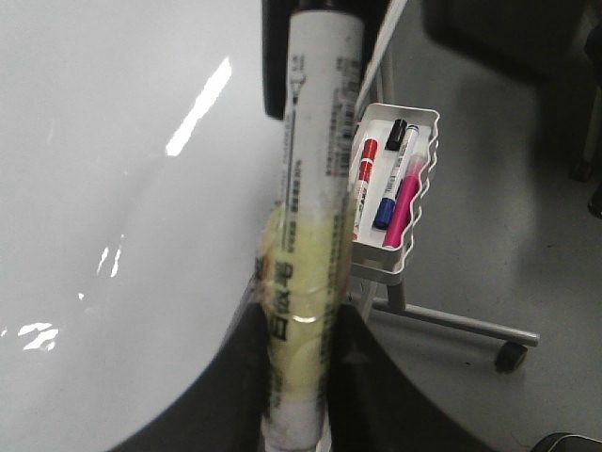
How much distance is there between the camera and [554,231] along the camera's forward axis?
1.16 metres

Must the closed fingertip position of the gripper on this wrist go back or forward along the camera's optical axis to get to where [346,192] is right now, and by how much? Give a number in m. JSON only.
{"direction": "back", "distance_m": 0.019}

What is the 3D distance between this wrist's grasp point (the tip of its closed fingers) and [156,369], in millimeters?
148

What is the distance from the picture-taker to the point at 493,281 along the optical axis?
1.11m

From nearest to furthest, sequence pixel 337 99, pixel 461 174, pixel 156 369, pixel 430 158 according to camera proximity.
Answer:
pixel 337 99, pixel 156 369, pixel 430 158, pixel 461 174

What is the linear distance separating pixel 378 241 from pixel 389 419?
374 millimetres

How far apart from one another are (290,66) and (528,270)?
1.16 metres

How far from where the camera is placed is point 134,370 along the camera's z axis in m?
0.24

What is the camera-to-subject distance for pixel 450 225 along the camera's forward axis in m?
1.22

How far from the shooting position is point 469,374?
1.01 meters

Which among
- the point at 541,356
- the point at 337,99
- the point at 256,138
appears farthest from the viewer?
the point at 541,356

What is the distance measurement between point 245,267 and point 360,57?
0.18m

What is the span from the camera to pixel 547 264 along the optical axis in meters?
1.11

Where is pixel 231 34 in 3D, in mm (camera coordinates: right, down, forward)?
(-49, -121, 327)

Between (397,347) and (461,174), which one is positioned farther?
(461,174)

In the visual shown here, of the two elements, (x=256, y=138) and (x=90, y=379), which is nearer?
(x=90, y=379)

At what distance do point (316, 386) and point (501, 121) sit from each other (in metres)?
1.46

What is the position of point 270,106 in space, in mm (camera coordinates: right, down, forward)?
(-8, -27, 126)

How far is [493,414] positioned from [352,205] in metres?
1.03

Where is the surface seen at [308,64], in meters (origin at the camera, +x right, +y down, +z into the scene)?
(0.001, -0.028, 0.091)

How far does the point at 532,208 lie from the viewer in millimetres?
1204

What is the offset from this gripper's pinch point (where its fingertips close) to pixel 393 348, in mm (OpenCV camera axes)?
(210, 289, 943)

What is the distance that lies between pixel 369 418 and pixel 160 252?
216 mm

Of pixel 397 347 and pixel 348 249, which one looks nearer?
pixel 348 249

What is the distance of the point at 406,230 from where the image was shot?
436 millimetres

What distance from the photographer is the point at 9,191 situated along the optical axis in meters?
0.25

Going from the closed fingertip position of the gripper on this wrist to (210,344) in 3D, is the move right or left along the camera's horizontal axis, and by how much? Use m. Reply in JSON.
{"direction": "left", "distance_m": 0.046}
